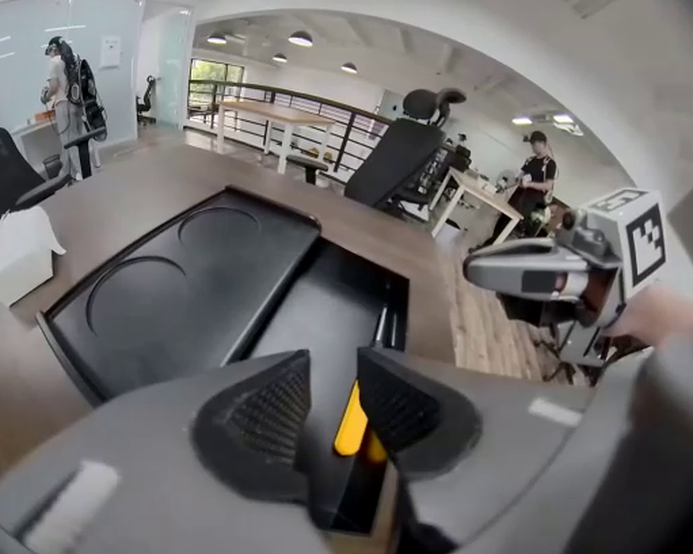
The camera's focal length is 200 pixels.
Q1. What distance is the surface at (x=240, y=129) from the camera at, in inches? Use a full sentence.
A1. The surface at (x=240, y=129) has a depth from the camera of 105.7 in.

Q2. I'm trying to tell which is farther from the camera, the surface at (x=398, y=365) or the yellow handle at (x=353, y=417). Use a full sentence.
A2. Between the surface at (x=398, y=365) and the yellow handle at (x=353, y=417), the greater distance from the camera belongs to the yellow handle at (x=353, y=417).

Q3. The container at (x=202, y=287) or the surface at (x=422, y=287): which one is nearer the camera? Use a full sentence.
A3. Measured from the camera, the closer of the container at (x=202, y=287) and the surface at (x=422, y=287) is the container at (x=202, y=287).

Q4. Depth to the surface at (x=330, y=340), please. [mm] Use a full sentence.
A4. The surface at (x=330, y=340) has a depth from the camera of 215 mm.

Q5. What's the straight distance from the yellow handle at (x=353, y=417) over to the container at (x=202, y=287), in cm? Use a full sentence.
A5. The straight-line distance between the yellow handle at (x=353, y=417) and the container at (x=202, y=287) is 16.1 cm.

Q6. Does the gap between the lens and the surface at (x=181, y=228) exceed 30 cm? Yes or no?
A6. No

